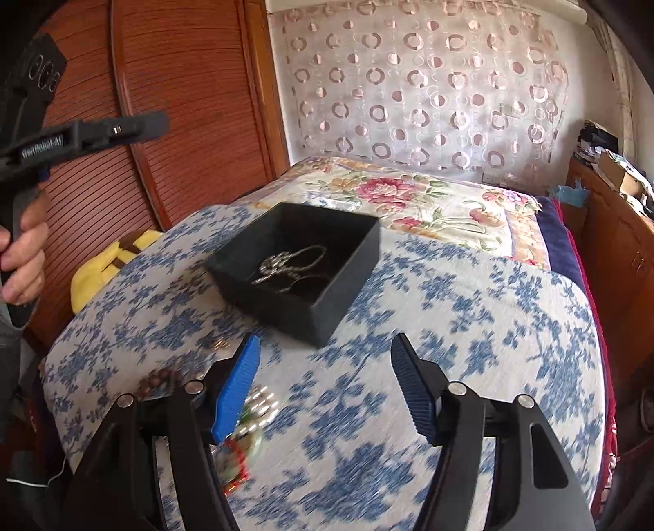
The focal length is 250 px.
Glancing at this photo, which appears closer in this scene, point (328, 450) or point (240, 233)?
point (328, 450)

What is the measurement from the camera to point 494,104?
117.1cm

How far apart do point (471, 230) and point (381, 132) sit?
1377 mm

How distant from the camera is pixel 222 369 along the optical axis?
0.081 m

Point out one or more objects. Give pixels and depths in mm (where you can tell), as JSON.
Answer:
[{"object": "black box", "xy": [303, 304], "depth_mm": 169}, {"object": "blue-flowered cloth", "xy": [470, 326], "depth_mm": 198}, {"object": "pearl necklace", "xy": [286, 261]}, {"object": "brown bead bracelet", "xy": [157, 378]}, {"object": "wooden wardrobe", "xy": [176, 102], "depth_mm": 691}, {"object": "thin dark bangle", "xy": [313, 281]}]

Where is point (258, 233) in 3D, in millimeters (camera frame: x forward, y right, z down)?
(275, -76, -48)

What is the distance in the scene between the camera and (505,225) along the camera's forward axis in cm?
79.5

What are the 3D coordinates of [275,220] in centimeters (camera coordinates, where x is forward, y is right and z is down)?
(29.3, -6.0, -6.7)

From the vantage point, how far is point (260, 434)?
0.147 metres

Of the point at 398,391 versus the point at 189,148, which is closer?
the point at 398,391

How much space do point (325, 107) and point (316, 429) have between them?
7.372 feet

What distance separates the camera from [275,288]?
0.260 meters

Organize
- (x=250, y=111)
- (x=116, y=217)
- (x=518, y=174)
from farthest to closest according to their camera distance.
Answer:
(x=518, y=174) → (x=250, y=111) → (x=116, y=217)

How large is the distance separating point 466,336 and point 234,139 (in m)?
1.250

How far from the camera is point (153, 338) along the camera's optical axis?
22.8 cm

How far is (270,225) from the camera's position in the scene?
0.290 m

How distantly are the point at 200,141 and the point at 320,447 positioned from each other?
114.5cm

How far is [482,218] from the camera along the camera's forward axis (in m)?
0.843
